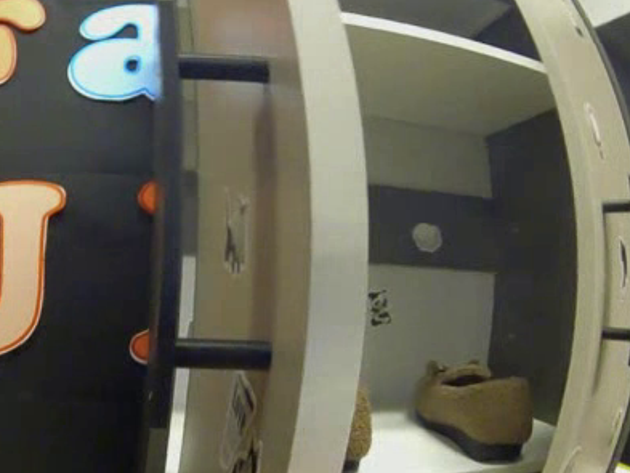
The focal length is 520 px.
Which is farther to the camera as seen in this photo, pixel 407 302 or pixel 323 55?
pixel 407 302

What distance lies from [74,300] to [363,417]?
54.1 cm

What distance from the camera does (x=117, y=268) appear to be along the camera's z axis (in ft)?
2.54

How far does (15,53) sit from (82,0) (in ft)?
0.61

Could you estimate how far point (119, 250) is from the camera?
780mm

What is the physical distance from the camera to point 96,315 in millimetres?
755

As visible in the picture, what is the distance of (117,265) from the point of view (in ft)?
2.54

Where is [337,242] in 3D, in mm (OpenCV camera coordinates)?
(6, 2, 126)

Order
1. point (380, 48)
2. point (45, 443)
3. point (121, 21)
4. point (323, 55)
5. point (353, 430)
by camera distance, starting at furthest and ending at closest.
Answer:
point (121, 21), point (45, 443), point (380, 48), point (353, 430), point (323, 55)

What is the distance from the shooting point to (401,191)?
0.77m

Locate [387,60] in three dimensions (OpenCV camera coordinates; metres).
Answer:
(0.107, -0.226, 0.577)

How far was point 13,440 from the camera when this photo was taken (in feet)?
2.25

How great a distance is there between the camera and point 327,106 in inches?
5.13

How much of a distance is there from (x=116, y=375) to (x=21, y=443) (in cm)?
22.0

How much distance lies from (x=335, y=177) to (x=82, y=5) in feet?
3.10

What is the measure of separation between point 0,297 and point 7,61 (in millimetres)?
495

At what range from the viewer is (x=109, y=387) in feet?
2.47

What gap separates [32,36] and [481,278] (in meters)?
0.90

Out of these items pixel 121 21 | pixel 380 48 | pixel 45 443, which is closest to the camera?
pixel 380 48

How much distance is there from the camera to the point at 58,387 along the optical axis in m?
0.72

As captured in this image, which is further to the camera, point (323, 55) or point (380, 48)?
point (380, 48)

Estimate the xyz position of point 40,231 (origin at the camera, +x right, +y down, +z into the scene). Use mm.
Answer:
(-432, -14, 730)
